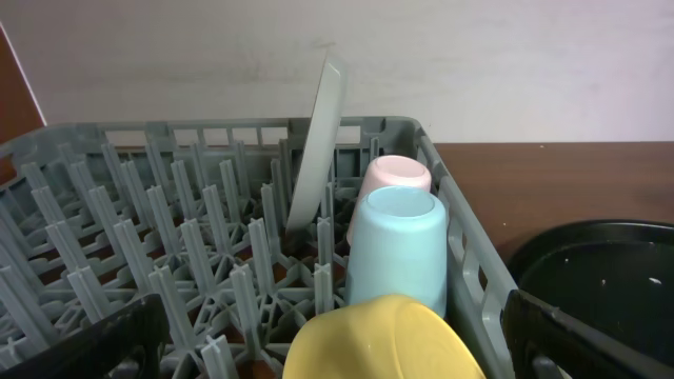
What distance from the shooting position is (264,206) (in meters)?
0.324

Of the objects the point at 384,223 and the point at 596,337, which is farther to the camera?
the point at 384,223

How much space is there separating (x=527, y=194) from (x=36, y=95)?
2.715 ft

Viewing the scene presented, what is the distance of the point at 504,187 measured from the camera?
18.76 inches

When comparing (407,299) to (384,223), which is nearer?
(407,299)

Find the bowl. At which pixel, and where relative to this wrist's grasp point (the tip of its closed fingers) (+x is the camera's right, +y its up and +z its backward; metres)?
[384, 337], offset (0.021, -0.028, -0.048)

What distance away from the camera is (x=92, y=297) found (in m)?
0.242

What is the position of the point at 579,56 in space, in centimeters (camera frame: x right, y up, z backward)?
(38.8, 21.5, -54.3)

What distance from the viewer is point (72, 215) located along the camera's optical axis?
43.4 centimetres

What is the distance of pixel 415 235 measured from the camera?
201 mm

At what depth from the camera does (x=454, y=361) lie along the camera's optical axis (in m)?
0.158

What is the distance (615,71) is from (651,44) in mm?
55

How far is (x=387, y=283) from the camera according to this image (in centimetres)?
21.2

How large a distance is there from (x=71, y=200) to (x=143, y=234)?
15.7 cm

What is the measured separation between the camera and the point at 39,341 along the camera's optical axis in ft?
0.825

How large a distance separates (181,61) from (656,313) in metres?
0.679

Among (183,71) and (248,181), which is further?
(183,71)

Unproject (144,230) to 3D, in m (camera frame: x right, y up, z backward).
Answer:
(-0.223, -0.046, -0.392)
